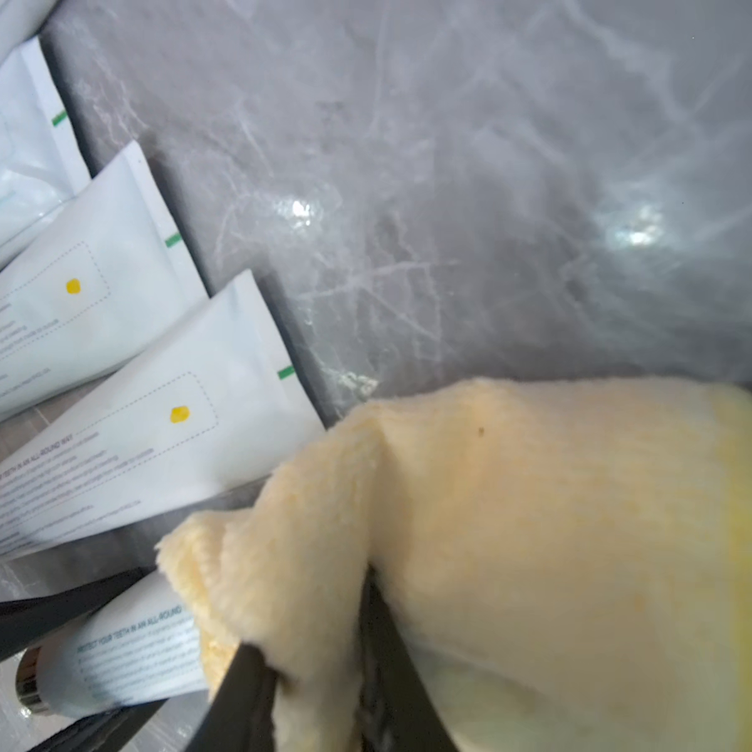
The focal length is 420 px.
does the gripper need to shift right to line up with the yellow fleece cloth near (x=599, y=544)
yes
